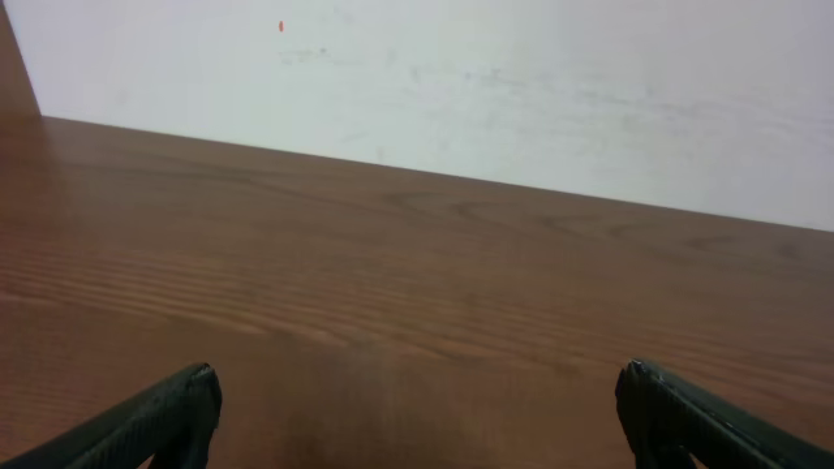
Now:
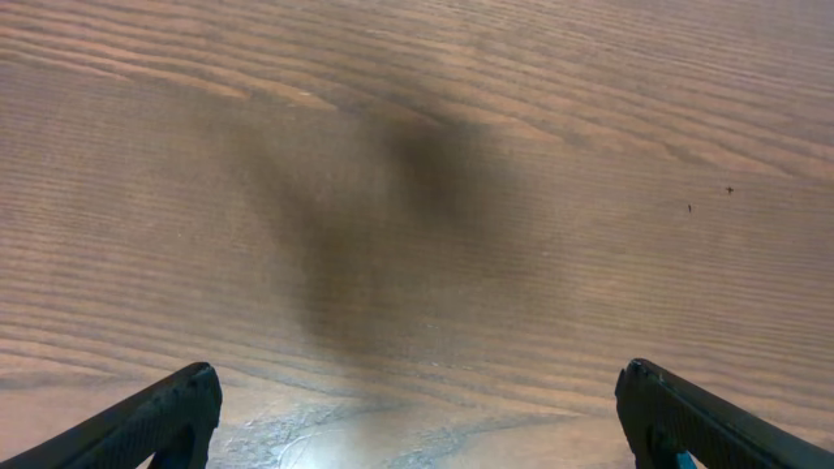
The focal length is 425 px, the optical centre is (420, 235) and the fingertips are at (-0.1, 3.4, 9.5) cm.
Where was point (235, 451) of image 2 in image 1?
out of view
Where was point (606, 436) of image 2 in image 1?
out of view
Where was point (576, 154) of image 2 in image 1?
[570, 380]
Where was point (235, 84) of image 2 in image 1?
[260, 324]
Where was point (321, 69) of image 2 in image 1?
[336, 316]
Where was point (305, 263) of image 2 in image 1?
out of view
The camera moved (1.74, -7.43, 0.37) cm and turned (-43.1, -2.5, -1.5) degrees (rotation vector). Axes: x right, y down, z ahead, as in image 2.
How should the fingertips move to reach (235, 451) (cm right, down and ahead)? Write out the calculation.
In image 1: out of view, so can't triangulate
Depth by eye ≈ 22.7 cm
Right of the camera ≈ -10.0 cm
Down from the camera ≈ 11.7 cm
From the fingertips = (right, down, depth) - fingertips = (-10.0, 11.7, 22.7) - (-0.1, 3.4, 9.5) = (-9.9, 8.3, 13.2) cm
Between the fingers? no
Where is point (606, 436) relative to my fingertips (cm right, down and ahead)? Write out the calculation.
In image 1: out of view, so can't triangulate
Depth by eye ≈ 25.2 cm
Right of the camera ≈ 11.2 cm
Down from the camera ≈ 12.0 cm
From the fingertips = (right, down, depth) - fingertips = (11.2, 12.0, 25.2) - (-0.1, 3.4, 9.5) = (11.3, 8.6, 15.7) cm
Between the fingers? no
